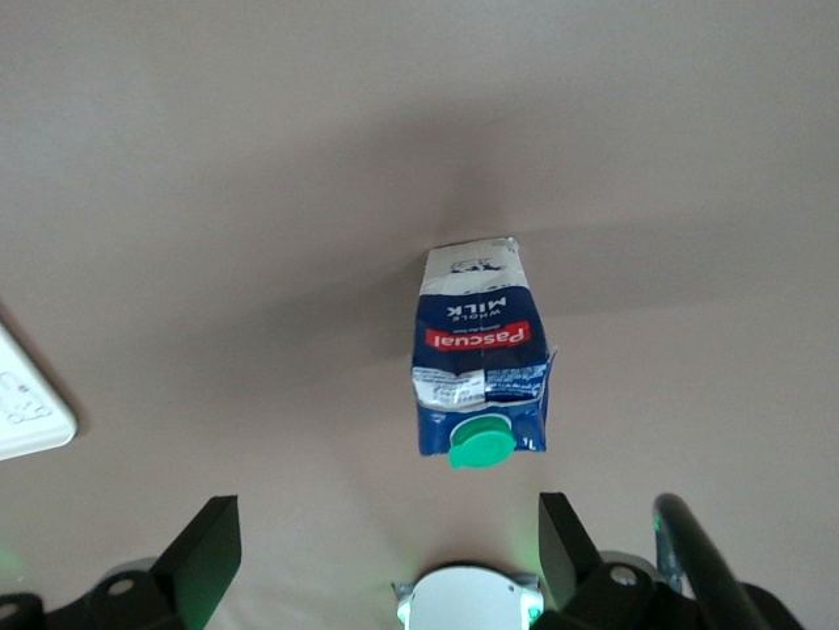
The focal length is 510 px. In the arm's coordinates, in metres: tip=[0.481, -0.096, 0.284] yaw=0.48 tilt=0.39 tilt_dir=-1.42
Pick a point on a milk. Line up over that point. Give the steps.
Milk: at (481, 348)
Where the gripper would land: (451, 225)
Gap right in the picture ≈ 0.028 m
Gap up in the picture ≈ -0.011 m
Picture right, in the arm's axes = (cos(yaw), sin(yaw)) = (cos(0.48), sin(0.48)) = (0.887, 0.462)
Picture up, in the arm's axes = (-sin(yaw), cos(yaw)) = (-0.462, 0.887)
Move = gap right × picture right + gap up × picture up = 0.028 × (0.887, 0.462) + (-0.011) × (-0.462, 0.887) = (0.030, 0.003) m
New position = tip + move = (0.481, -0.096) + (0.030, 0.003) = (0.511, -0.093) m
Distance to move = √(0.030² + 0.003²) = 0.030 m
Lined up already (within 0.02 m)? 0.030 ≥ 0.02, so no
